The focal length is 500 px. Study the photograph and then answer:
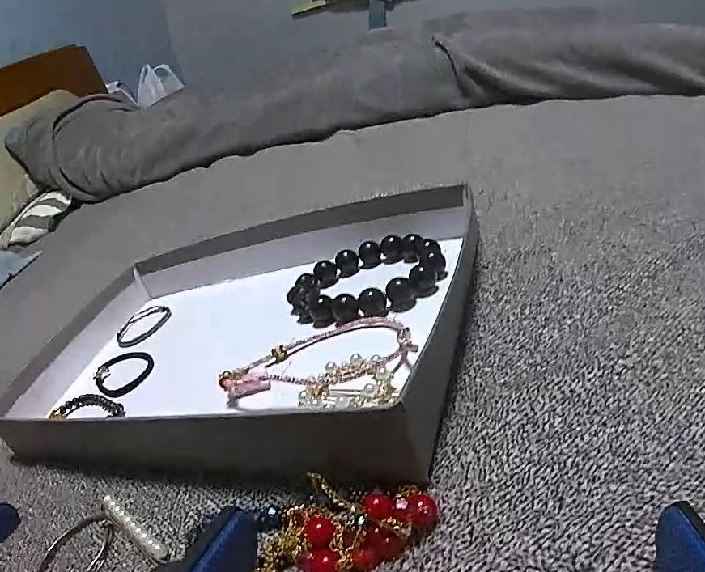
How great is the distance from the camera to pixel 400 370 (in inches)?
8.24

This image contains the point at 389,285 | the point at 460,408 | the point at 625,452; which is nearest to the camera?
the point at 625,452

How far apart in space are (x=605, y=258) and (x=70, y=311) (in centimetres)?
49.8

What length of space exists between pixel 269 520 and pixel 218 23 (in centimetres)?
262.3

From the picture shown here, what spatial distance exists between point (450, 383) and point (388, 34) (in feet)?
3.997

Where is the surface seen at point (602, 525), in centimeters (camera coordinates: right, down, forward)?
(6.7, 6.4, 11.1)

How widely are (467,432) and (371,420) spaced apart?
0.136ft

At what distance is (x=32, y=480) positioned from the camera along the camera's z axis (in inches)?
9.22

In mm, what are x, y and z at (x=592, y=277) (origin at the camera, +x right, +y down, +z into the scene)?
(117, -7, 227)

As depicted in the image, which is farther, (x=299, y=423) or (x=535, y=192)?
(x=535, y=192)

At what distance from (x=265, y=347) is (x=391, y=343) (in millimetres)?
77

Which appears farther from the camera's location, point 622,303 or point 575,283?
point 575,283

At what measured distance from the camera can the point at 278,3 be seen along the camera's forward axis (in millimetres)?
2142

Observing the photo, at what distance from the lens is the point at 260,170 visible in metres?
0.706

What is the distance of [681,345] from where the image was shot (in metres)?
0.165

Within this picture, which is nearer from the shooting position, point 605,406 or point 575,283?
point 605,406

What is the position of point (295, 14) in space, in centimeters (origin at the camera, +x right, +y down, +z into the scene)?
(-33.2, -131.5, 215.3)

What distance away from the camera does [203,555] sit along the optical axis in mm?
87

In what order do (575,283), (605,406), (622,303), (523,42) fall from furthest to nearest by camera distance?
(523,42) → (575,283) → (622,303) → (605,406)

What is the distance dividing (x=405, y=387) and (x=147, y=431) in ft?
0.362

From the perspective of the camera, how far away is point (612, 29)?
62.0 centimetres

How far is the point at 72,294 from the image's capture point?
0.528 metres

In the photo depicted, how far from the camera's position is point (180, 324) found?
1.123ft
